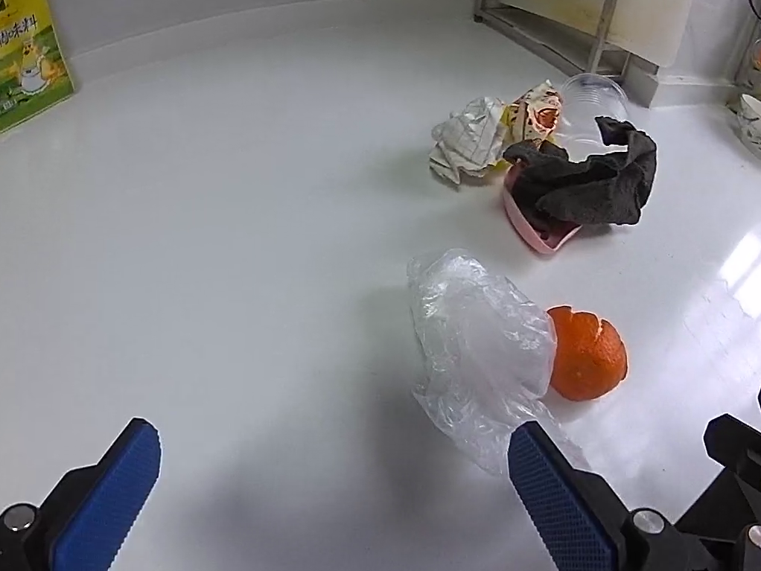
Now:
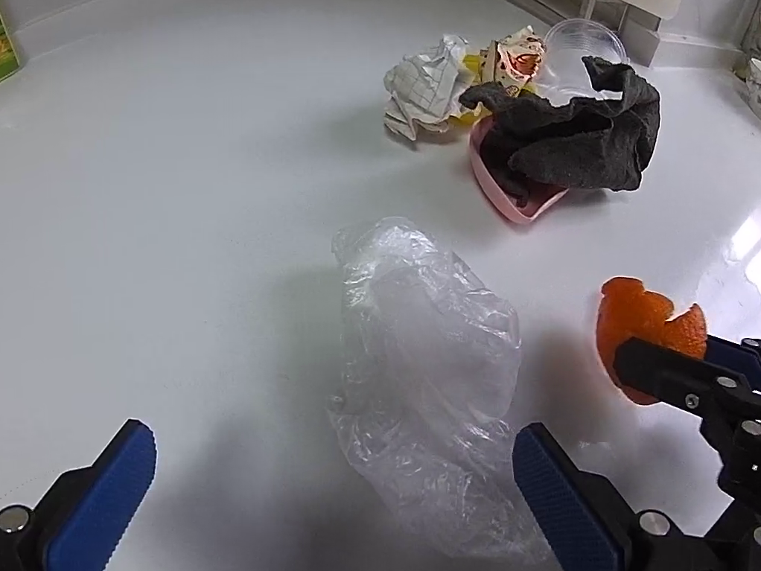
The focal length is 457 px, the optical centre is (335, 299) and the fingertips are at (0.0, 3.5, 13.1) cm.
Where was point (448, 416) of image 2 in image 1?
[506, 394]
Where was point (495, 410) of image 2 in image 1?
[538, 390]
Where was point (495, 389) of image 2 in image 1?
[539, 374]
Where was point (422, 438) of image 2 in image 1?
[488, 411]
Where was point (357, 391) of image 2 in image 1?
[439, 378]
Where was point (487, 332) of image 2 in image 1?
[535, 331]
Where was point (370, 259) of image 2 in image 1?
[440, 281]
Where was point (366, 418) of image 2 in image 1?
[447, 397]
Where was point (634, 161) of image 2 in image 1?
[635, 201]
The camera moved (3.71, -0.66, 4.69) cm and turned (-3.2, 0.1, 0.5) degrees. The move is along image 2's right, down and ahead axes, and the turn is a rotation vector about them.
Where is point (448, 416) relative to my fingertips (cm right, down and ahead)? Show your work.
Same point in image 1: (506, 394)
Lens distortion: too large to triangulate
Estimated depth ≈ 13.9 cm
Right of the camera ≈ 3.6 cm
Down from the camera ≈ 3.7 cm
From the fingertips = (right, down, depth) - fingertips = (3.6, 3.7, 13.9) - (0.0, 3.5, 13.1) = (3.6, 0.2, 0.8) cm
Between the fingers? maybe
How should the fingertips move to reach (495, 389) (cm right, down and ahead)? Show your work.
Same point in image 1: (539, 374)
Lens distortion: too large to triangulate
Estimated depth ≈ 13.8 cm
Right of the camera ≈ 5.1 cm
Down from the camera ≈ 2.9 cm
From the fingertips = (right, down, depth) - fingertips = (5.1, 2.9, 13.8) - (0.0, 3.5, 13.1) = (5.1, -0.6, 0.7) cm
Between the fingers? no
